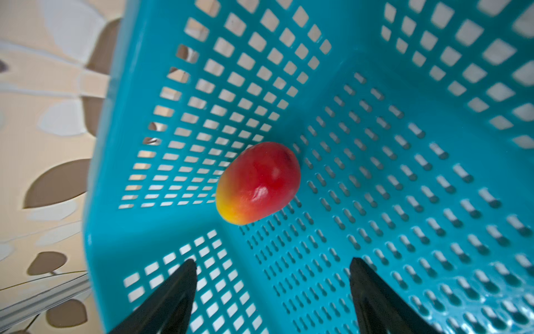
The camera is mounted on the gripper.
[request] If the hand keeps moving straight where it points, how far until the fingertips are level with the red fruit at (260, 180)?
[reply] around 1.5 in
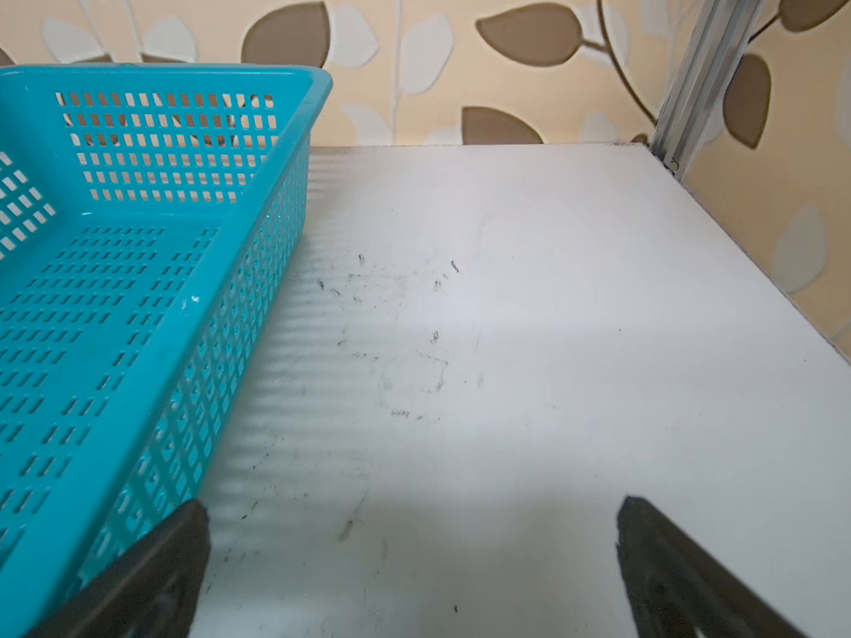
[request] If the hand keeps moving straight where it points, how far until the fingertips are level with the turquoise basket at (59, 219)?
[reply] around 10.2 in
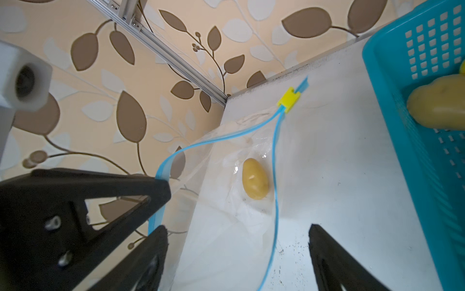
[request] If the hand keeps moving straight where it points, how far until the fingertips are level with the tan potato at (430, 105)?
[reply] around 5.5 in
